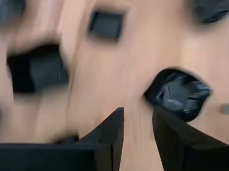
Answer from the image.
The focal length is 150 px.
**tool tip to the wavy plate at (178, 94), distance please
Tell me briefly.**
Approximately 16 cm.

